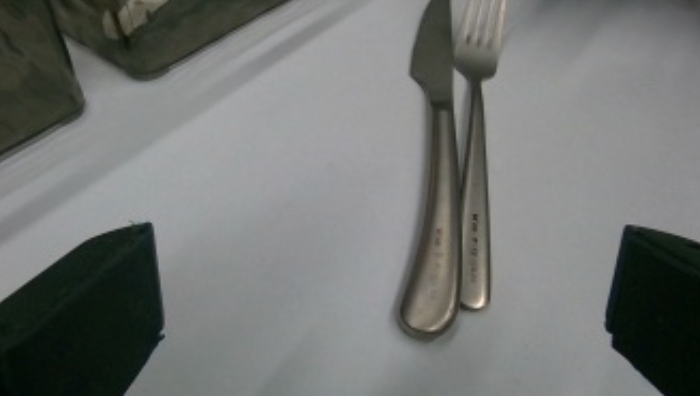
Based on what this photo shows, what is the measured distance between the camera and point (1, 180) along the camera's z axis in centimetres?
16.1

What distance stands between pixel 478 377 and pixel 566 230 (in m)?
0.08

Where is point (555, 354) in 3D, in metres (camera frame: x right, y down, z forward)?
(0.066, 0.050, 0.148)

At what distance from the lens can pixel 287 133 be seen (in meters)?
0.20

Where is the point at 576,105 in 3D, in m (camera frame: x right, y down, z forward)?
(0.115, -0.047, 0.238)

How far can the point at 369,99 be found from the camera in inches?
8.59

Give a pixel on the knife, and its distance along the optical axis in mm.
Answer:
(439, 168), 188 mm

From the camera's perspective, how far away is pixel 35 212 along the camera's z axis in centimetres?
15.5

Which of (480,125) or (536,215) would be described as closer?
(536,215)

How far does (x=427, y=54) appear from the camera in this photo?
243mm

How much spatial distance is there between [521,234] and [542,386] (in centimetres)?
5.8

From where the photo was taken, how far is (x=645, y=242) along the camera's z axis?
0.08m

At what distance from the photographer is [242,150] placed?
187 mm

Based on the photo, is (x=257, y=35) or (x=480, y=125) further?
(x=257, y=35)

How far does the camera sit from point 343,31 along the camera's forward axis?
252 mm

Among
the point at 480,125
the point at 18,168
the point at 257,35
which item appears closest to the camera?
the point at 18,168

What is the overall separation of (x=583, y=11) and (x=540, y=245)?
206 mm

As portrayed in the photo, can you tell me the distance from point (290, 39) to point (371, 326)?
0.519 feet
